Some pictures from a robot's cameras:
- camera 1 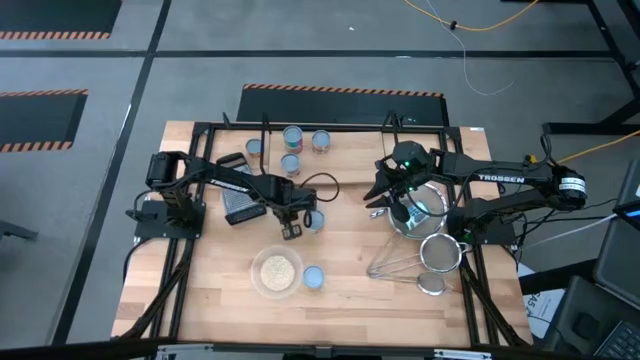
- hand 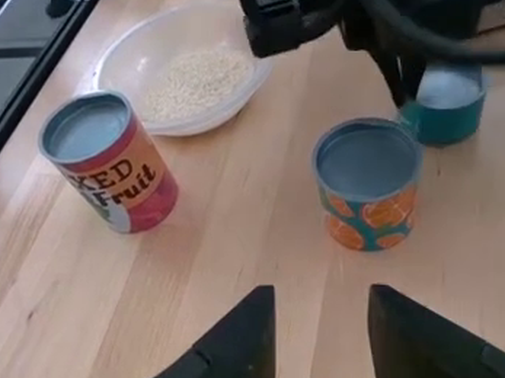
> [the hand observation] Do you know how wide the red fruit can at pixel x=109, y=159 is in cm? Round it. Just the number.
6
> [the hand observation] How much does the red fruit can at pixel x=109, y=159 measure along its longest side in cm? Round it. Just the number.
10
